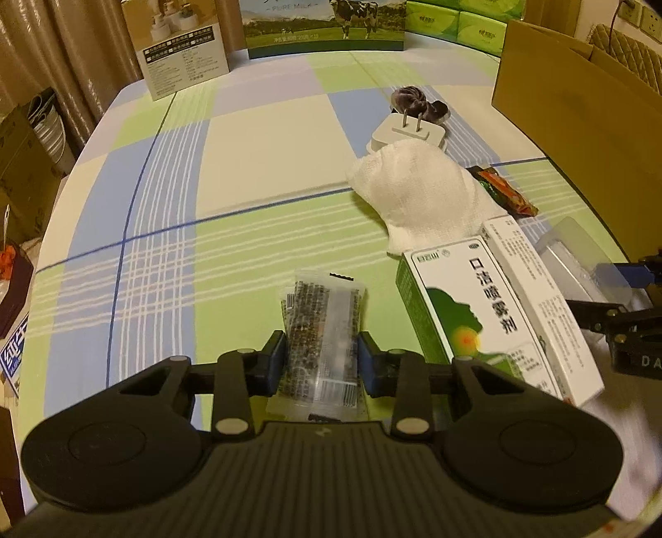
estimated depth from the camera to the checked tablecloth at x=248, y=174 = 259 millimetres
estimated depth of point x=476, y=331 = 137 millimetres
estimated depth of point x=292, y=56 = 424 millimetres
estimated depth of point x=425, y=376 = 84 millimetres
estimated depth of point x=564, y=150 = 232 millimetres
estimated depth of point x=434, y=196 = 181 millimetres
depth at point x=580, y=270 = 184 millimetres
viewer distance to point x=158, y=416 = 58 millimetres
